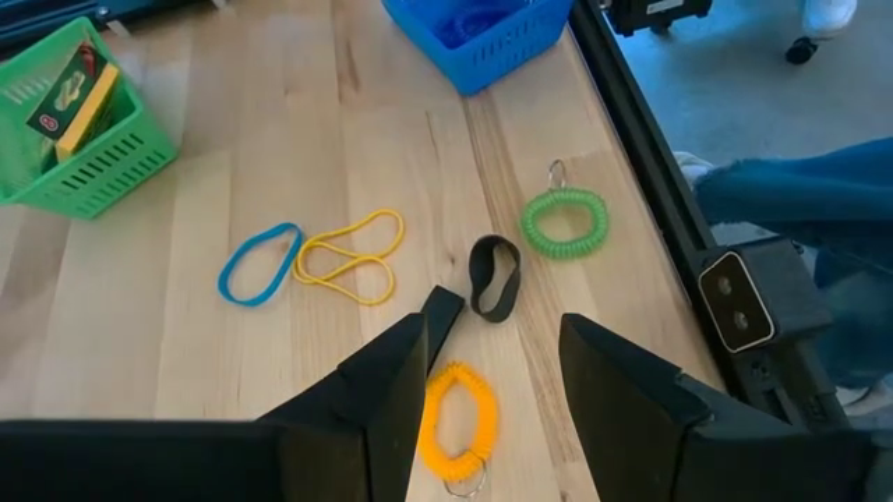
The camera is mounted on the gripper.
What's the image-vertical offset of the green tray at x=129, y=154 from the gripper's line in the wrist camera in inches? Up 0.5 inches.
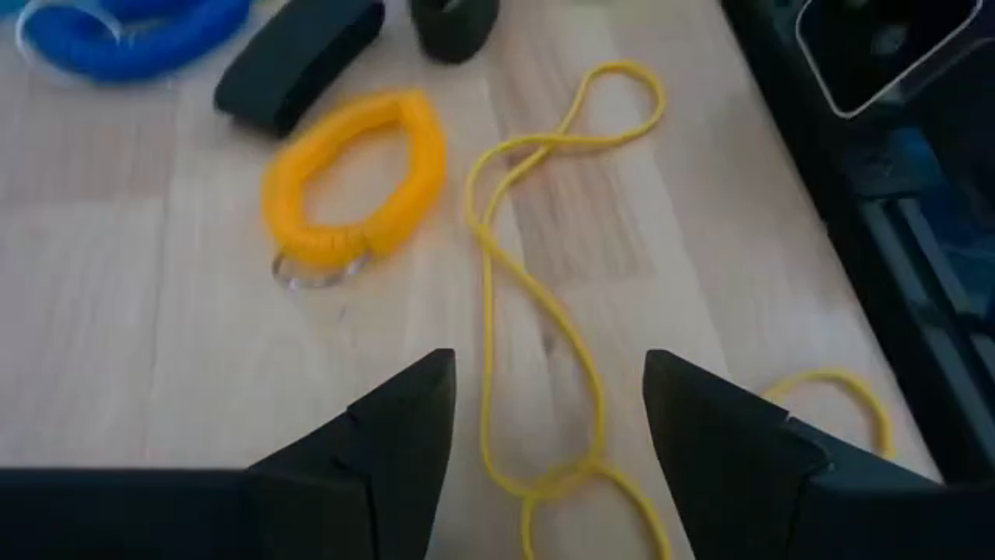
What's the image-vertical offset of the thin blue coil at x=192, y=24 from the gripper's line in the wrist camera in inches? Up 3.1 inches.
